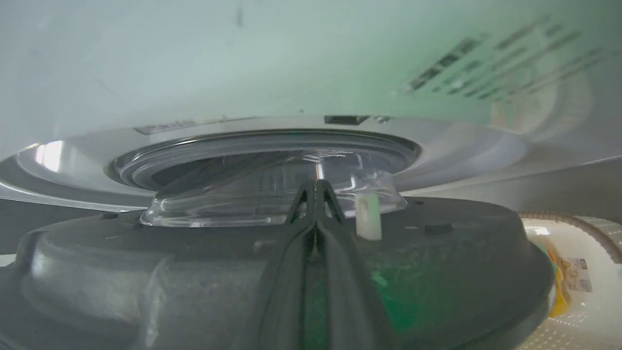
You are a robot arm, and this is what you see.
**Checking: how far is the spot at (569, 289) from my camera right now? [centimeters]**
~36.8 cm

